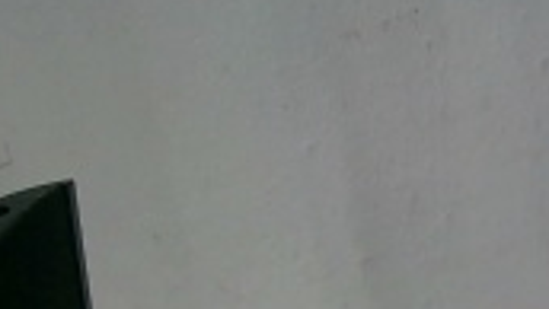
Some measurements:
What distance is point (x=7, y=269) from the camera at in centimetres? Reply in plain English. Depth: 8.3 cm.
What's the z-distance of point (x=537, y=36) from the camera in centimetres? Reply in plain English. Roughly 20.7 cm from the viewpoint.
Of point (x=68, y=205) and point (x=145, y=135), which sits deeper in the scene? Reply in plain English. Point (x=145, y=135), it's more distant.
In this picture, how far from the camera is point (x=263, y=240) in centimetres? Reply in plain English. Close to 22.9 cm.
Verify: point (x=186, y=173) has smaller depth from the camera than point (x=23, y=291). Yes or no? No.
